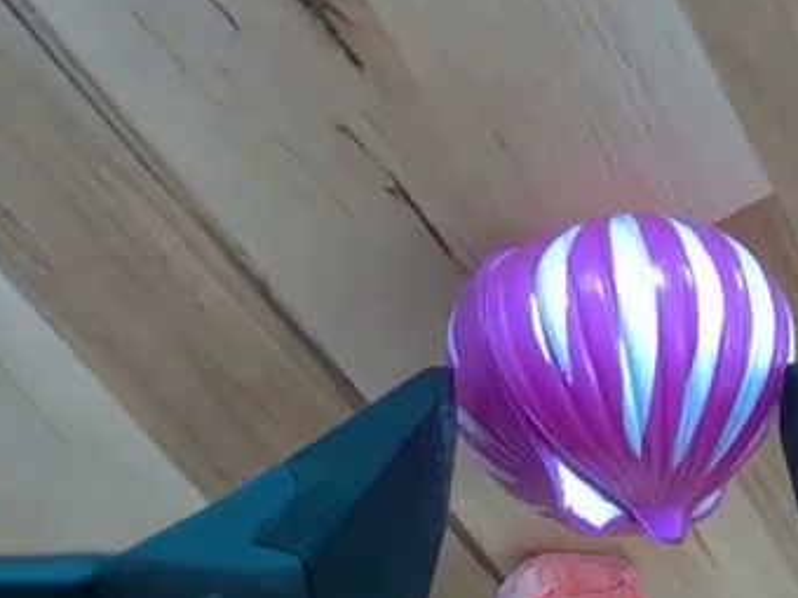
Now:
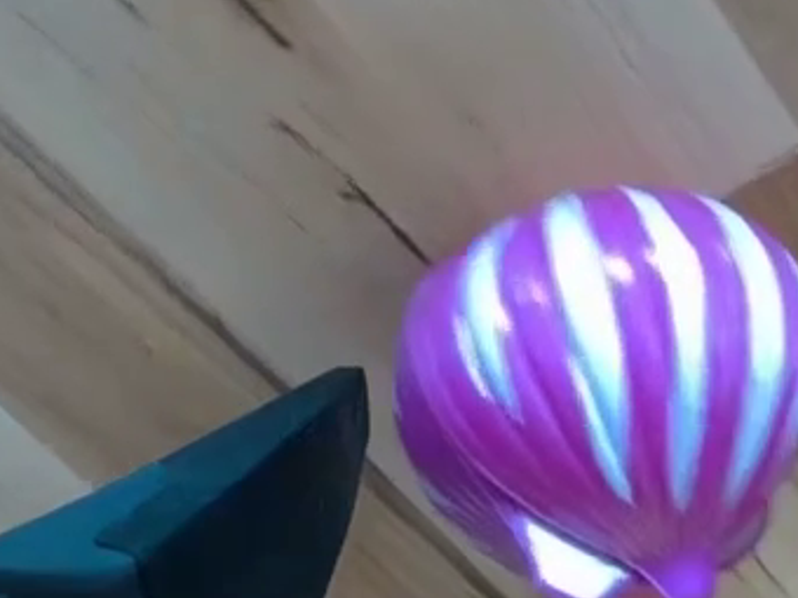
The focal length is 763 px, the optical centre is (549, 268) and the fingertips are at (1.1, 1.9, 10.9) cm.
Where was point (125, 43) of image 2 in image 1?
[221, 47]
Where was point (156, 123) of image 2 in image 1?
[237, 114]
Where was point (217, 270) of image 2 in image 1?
[270, 241]
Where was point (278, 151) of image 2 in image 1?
[337, 149]
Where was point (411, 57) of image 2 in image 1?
[461, 85]
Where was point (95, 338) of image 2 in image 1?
[154, 290]
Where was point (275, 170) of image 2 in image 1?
[333, 164]
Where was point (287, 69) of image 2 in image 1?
[356, 84]
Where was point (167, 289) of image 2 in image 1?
[224, 253]
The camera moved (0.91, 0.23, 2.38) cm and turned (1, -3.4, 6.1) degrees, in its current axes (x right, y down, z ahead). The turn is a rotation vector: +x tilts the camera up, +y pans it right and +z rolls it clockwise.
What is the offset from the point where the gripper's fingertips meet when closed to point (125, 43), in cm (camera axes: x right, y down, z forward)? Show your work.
Match in image 1: (221, 47)
Lens distortion: small
Corrected for the turn = (221, 47) rotated by (-1, 3.4, -6.1) degrees = (255, 99)
Shift in x = 255 - 125 = 130 px
Pixels from centre = 255 - 549 = -294 px
Depth = (focal length * move right - pixels from centre * move ahead) / shift = (763 * 0.91 - (-294) * 2.38) / 130 = (694.33 - (-699.72)) / 130 = 1394.05 / 130 = 10.7 cm
Right of the camera = (x - centre x) * depth / focal length = (125 - 549) * 10.7 / 763 = -5.9 cm
Down from the camera = (y - centre y) * depth / focal length = (43 - 268) * 10.7 / 763 = -3.2 cm
Offset = (right, down, depth) - fingertips = (-5.9, -3.2, 10.7) - (1.1, 1.9, 10.9) = (-7.0, -5.1, -0.2) cm
Between the fingers? no
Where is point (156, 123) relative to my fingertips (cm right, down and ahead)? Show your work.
Match in image 1: (237, 114)
Lens distortion: small
Corrected for the turn = (237, 114) rotated by (-1, 3.4, -6.1) degrees = (276, 162)
Shift in x = 276 - 156 = 120 px
Pixels from centre = 276 - 549 = -273 px
Depth = (focal length * move right - pixels from centre * move ahead) / shift = (763 * 0.91 - (-273) * 2.38) / 120 = (694.33 - (-649.74)) / 120 = 1344.07 / 120 = 11.2 cm
Right of the camera = (x - centre x) * depth / focal length = (156 - 549) * 11.2 / 763 = -5.8 cm
Down from the camera = (y - centre y) * depth / focal length = (123 - 268) * 11.2 / 763 = -2.1 cm
Offset = (right, down, depth) - fingertips = (-5.8, -2.1, 11.2) - (1.1, 1.9, 10.9) = (-6.9, -4.0, 0.3) cm
Between the fingers? no
